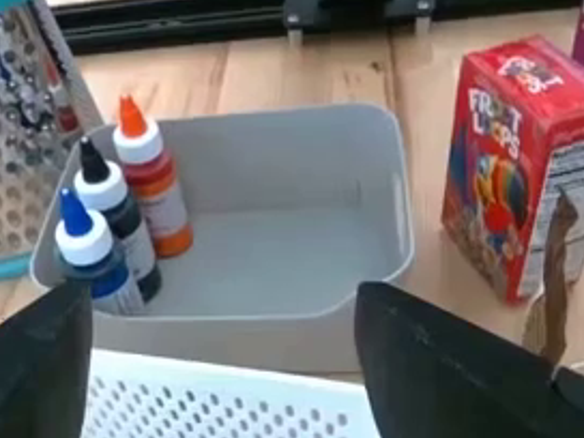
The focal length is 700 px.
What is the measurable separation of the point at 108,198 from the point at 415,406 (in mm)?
299

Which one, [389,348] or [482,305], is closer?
[389,348]

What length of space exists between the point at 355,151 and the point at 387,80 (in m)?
0.155

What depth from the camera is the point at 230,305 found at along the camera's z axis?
423mm

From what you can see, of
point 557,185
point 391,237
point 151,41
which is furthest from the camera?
point 151,41

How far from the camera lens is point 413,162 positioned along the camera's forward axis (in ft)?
1.655

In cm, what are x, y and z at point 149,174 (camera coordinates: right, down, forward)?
(-8.4, -2.6, 40.1)

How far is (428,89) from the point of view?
560mm

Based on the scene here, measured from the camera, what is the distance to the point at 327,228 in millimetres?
461

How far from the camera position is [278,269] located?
442 millimetres

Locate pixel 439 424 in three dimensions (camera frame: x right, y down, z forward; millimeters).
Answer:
(16, 24, 86)

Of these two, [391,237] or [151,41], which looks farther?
[151,41]

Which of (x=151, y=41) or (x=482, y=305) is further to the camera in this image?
(x=151, y=41)

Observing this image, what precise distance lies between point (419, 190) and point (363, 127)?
0.261 ft

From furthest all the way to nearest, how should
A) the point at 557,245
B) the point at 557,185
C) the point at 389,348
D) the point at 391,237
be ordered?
the point at 391,237
the point at 557,185
the point at 557,245
the point at 389,348

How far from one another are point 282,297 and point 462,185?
0.122 metres

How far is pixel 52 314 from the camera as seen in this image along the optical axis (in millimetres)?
88

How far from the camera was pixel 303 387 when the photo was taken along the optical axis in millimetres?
286

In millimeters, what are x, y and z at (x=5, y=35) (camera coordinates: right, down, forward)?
(-162, -105, 371)

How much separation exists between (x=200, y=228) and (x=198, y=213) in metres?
0.013

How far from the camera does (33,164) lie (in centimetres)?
42.2

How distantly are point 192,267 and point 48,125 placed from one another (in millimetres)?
129

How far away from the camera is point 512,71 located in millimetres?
355
